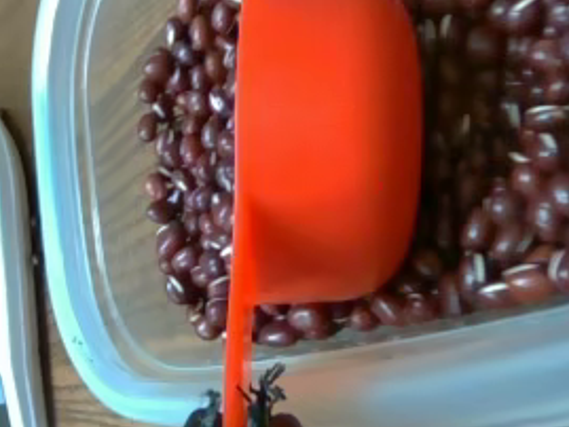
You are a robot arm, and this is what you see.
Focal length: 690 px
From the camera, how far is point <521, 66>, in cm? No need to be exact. 11cm
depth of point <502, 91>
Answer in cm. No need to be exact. 12cm
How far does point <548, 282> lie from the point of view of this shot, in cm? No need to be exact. 11cm
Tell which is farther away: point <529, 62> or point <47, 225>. point <47, 225>
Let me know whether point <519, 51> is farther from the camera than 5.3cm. yes
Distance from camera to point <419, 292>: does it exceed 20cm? no
